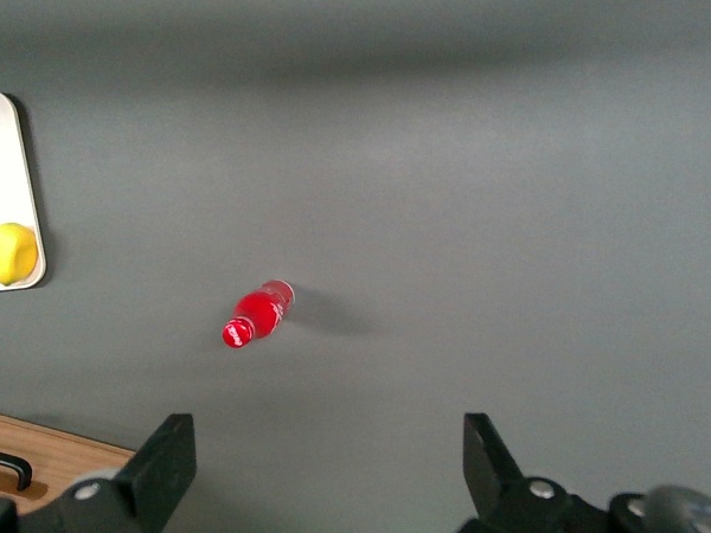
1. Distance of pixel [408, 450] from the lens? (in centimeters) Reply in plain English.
In camera coordinates, pixel [408, 450] has a depth of 67.3 cm.
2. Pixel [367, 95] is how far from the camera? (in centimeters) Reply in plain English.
Pixel [367, 95] sits 59.8 cm from the camera.
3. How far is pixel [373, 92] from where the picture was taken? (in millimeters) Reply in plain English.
The depth of pixel [373, 92] is 598 mm.
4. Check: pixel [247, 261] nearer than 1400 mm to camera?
Yes.
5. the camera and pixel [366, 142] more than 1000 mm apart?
No.
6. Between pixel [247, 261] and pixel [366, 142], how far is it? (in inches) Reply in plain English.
As the crow flies, pixel [366, 142] to pixel [247, 261] is 8.9 in.
